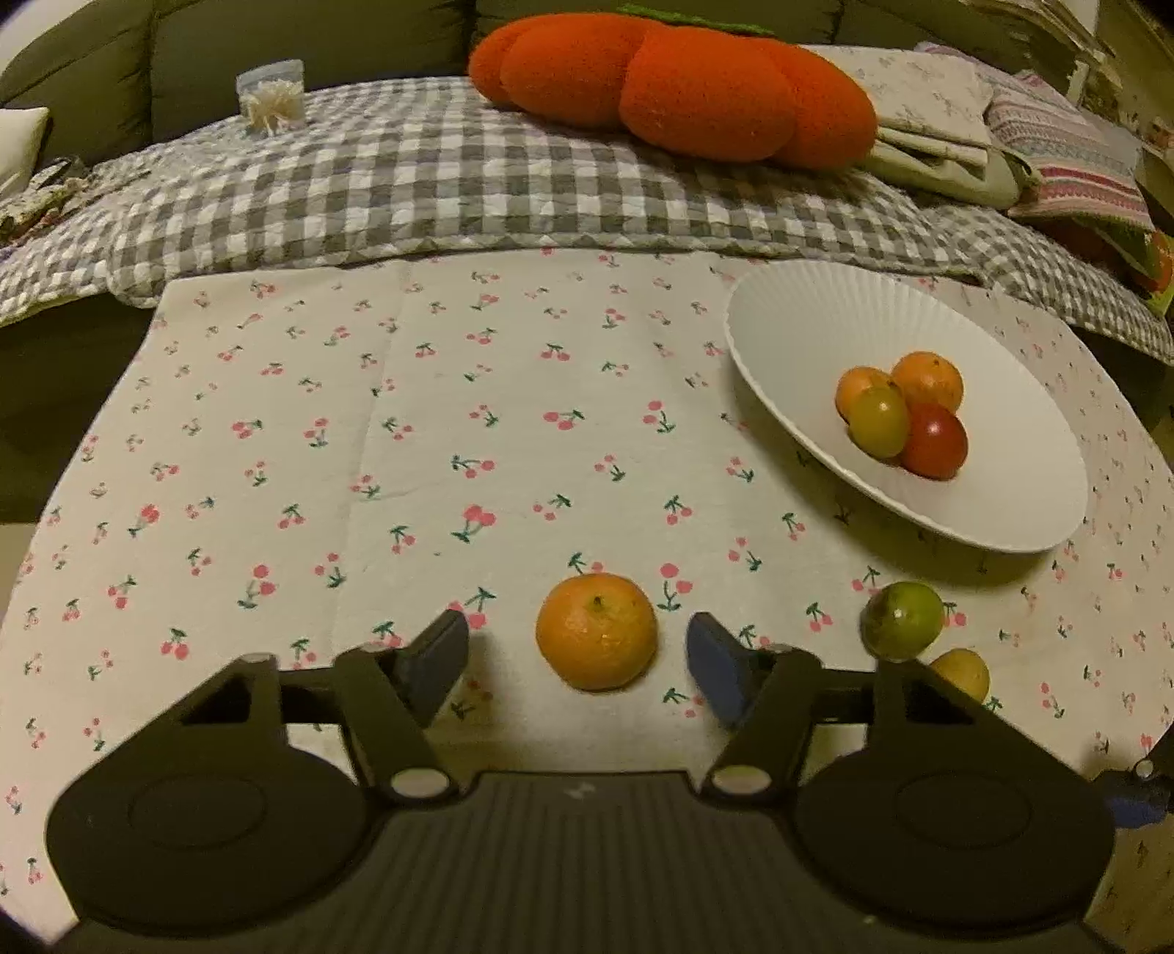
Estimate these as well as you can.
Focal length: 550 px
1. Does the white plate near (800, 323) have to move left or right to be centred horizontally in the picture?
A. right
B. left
B
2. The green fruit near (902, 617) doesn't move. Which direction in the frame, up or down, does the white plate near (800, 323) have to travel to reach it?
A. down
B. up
A
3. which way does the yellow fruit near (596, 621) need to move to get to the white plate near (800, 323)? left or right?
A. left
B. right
B
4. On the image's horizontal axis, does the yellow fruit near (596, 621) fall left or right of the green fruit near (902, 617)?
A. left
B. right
A
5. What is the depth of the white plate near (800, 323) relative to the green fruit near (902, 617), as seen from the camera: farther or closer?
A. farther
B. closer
A
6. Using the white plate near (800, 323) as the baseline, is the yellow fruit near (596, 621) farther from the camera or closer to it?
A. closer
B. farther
A
